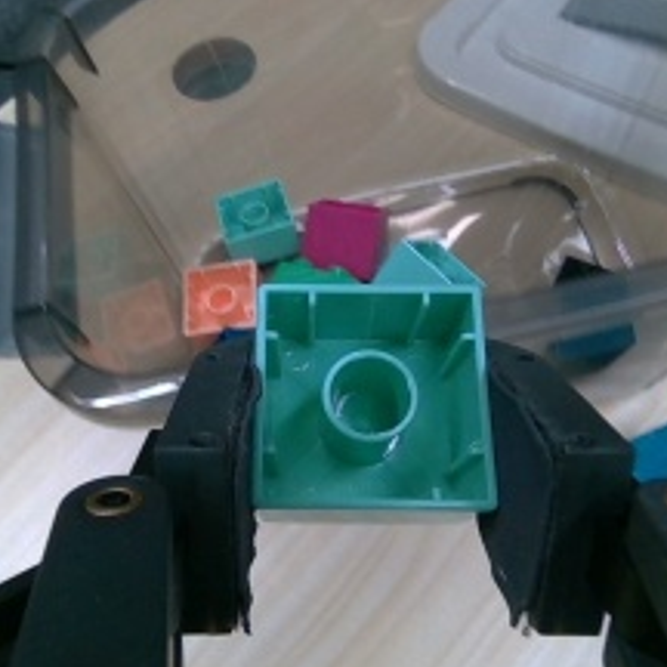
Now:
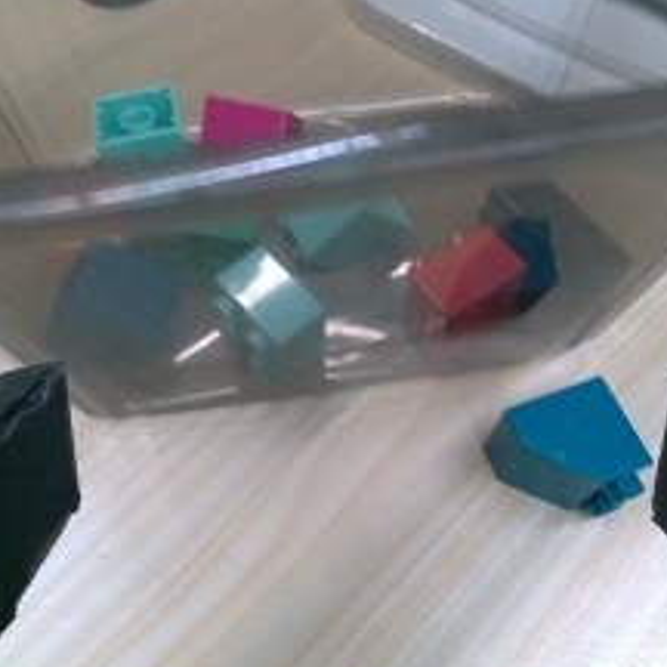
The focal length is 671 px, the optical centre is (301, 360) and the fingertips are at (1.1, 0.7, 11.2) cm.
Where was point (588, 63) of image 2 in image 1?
[651, 121]
